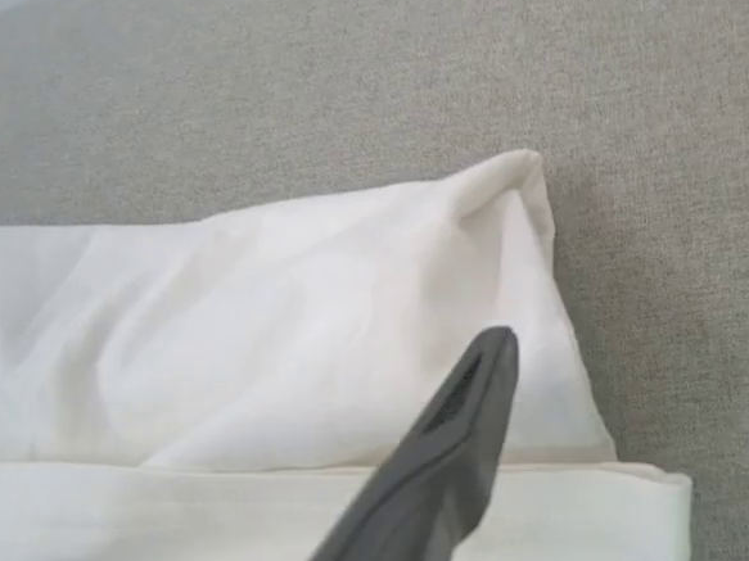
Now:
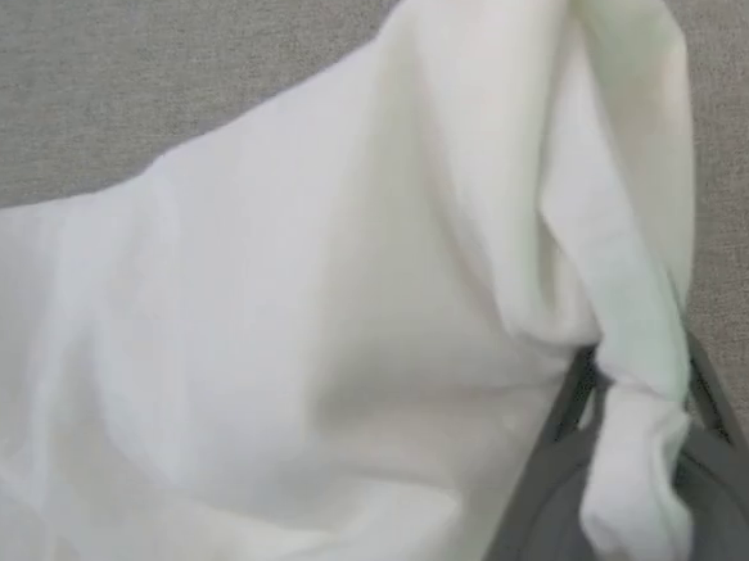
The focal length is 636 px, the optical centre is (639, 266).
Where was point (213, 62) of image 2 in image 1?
[460, 35]
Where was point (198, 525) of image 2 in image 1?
hidden
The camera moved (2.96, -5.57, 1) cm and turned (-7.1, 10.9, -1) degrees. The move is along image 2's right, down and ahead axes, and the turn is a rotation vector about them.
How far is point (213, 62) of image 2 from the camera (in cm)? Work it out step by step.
In image 1: (460, 35)
Lens distortion: small
Corrected for the turn = (460, 35) rotated by (7.1, -10.9, 1) degrees = (310, -87)
Disparity in y = -87 - 62 = -149 px
Pixels from centre = -87 - 266 = -353 px
Depth = (focal length · move down - pixels from centre · move ahead) / disparity = (636 · (-5.57) - (-353) · 1) / (-149) = (-3542.52 - (-353)) / (-149) = -3189.52 / (-149) = 21.4 cm
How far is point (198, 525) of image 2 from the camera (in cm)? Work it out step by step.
In image 1: hidden, so can't triangulate
Depth by eye ≈ 15.5 cm
